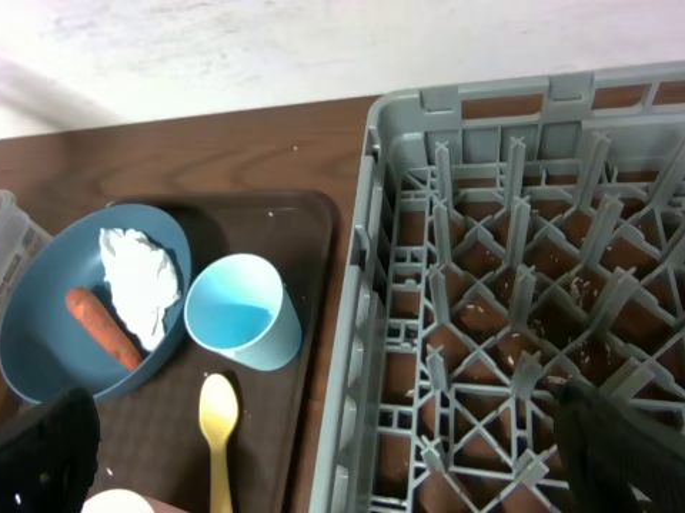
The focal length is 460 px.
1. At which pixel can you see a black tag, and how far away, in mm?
black tag not found
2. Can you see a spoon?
yes
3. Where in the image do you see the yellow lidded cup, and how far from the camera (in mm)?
not in view
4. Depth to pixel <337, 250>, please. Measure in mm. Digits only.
433
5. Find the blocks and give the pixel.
blocks not found
